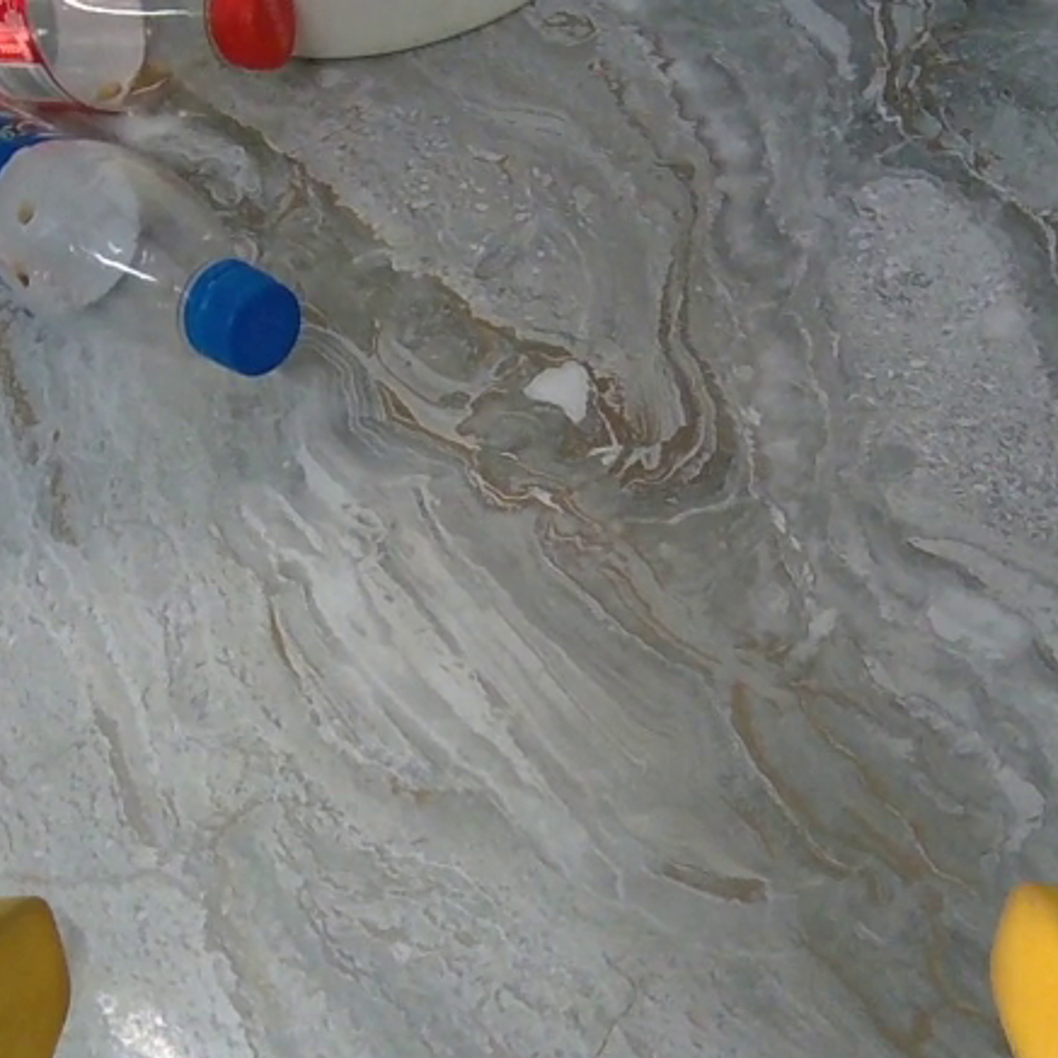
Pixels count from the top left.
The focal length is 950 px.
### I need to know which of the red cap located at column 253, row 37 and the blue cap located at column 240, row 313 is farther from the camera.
The red cap.

